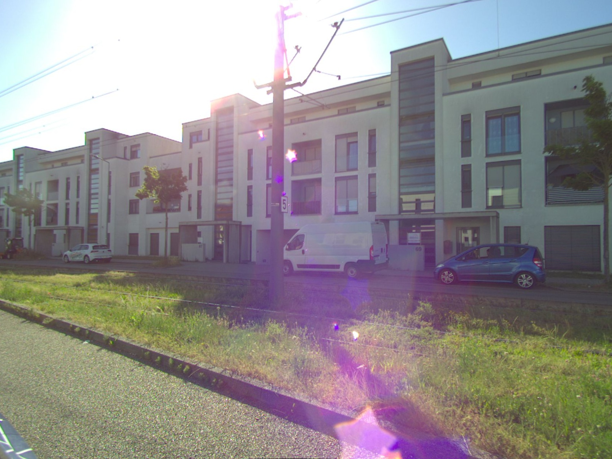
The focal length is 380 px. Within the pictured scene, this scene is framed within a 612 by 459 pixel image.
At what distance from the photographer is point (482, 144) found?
21258 millimetres

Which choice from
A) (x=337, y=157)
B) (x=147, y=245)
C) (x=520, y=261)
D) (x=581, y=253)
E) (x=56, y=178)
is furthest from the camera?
(x=56, y=178)

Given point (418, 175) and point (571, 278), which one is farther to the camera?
point (418, 175)

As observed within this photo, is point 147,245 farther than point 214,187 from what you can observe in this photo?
Yes

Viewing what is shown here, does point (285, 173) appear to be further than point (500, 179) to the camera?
Yes

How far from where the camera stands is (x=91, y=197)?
1588 inches

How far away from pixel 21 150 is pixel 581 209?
188 ft

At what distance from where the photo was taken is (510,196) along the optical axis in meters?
20.6

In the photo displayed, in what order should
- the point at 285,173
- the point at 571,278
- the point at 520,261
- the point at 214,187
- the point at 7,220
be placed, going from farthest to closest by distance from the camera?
the point at 7,220
the point at 214,187
the point at 285,173
the point at 571,278
the point at 520,261

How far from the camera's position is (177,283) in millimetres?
13961

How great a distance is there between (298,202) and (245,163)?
5.39m

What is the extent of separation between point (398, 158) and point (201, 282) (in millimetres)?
14888

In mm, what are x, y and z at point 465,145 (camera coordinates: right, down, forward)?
(9014, -4625, 21798)

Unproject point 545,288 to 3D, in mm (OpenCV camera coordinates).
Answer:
(8307, 1988, 13516)

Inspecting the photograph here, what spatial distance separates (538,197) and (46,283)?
22499 mm

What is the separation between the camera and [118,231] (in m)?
38.7

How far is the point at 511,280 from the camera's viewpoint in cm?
1366

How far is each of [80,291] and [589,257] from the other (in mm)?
21795

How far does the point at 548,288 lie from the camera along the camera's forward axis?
1343 cm

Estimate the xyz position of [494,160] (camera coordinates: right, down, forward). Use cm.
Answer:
(1018, -361, 2095)

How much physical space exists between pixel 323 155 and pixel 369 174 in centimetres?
364

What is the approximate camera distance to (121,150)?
1599 inches

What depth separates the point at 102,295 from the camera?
10420 millimetres
